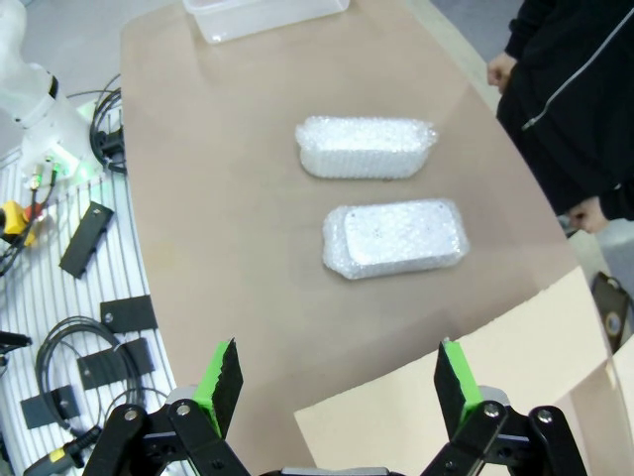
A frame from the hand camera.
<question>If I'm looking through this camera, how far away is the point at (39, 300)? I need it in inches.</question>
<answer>around 22.5 inches</answer>
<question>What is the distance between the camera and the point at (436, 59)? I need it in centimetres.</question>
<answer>around 57.9 centimetres</answer>
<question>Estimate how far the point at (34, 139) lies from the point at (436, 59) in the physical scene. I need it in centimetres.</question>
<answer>around 79.7 centimetres</answer>
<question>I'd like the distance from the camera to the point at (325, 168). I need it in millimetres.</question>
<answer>around 456 millimetres</answer>
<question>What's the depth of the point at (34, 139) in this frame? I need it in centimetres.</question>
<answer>around 53.2 centimetres</answer>
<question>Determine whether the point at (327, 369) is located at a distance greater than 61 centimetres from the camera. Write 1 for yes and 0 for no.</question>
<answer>0</answer>
